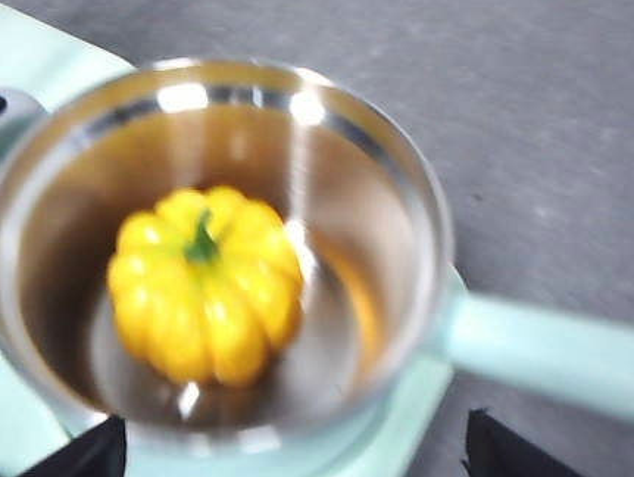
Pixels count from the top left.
Operator: I'm trying to tell which is farther from the camera, the spot at x=296, y=119 or the steamer at x=239, y=461. Tell me briefly.
Robot: The spot at x=296, y=119, I'd say.
Operator: I'm trying to tell which is farther from the camera, the spot at x=590, y=242 or the yellow pumpkin at x=205, y=281. Tell me briefly.
Robot: The spot at x=590, y=242, I'd say.
Operator: I'm trying to tell which is farther from the camera, the spot at x=574, y=333 or the spot at x=436, y=106. Tell me briefly.
Robot: The spot at x=436, y=106, I'd say.
Operator: I'm trying to tell which is farther from the camera, the spot at x=243, y=24 or the spot at x=264, y=470. Tell me briefly.
Robot: The spot at x=243, y=24, I'd say.
Operator: Where along the depth axis is the spot at x=603, y=97, counting from the camera? Tell me briefly.
Robot: About 47.2 cm.
Operator: If I drew a straight line from the steamer at x=239, y=461 to the yellow pumpkin at x=205, y=281, how long would it be? Answer in a sentence.
Robot: My estimate is 8.1 cm.
Operator: What is the distance between the spot at x=574, y=333 and the spot at x=436, y=106, measured point to point? Tell me briefly.
Robot: 25.4 cm or so.
Operator: how far between the spot at x=264, y=470 and the spot at x=603, y=97
Tell me briefly.
Robot: Around 37.8 cm, point to point.
